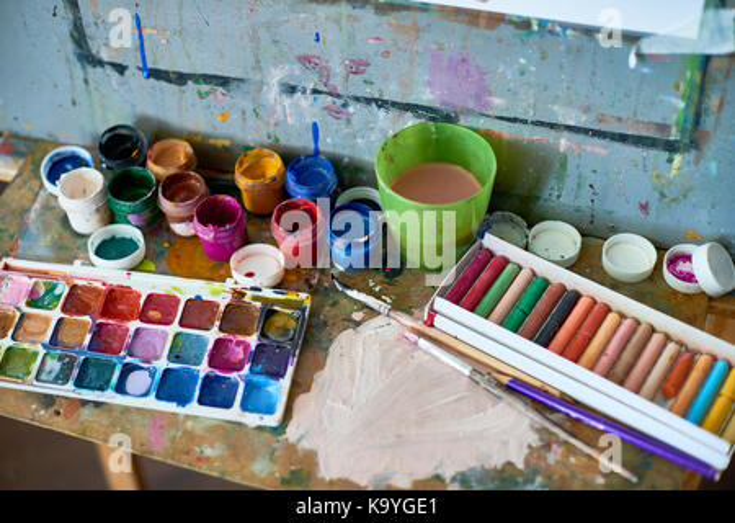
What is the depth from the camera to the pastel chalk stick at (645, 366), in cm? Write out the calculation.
Edge pixels: (662, 333), (629, 390)
Actual span across the view ≈ 4.1 cm
Apparent span = √((662 − 629)² + (390 − 333)²) = 66 px
Focal length ≈ 1020 px
Depth = focal length × actual span ÷ apparent span = 1020 × 4.1 ÷ 66 = 63.4 cm
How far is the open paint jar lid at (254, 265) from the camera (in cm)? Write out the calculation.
Edge pixels: (229, 265), (286, 265)
Actual span across the view ≈ 4.0 cm
Apparent span = 286 − 229 = 57 px
Depth = focal length × actual span ÷ apparent span = 1020 × 4.0 ÷ 57 = 71.6 cm
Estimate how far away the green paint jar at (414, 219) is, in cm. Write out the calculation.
Edge pixels: (435, 122), (435, 271)
Actual span across the view ≈ 10.0 cm
Apparent span = 271 − 122 = 149 px
Depth = focal length × actual span ÷ apparent span = 1020 × 10.0 ÷ 149 = 68.5 cm
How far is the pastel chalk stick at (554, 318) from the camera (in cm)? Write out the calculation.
Edge pixels: (575, 291), (539, 345)
Actual span across the view ≈ 4.2 cm
Apparent span = √((575 − 539)² + (345 − 291)²) = 65 px
Depth = focal length × actual span ÷ apparent span = 1020 × 4.2 ÷ 65 = 65.9 cm
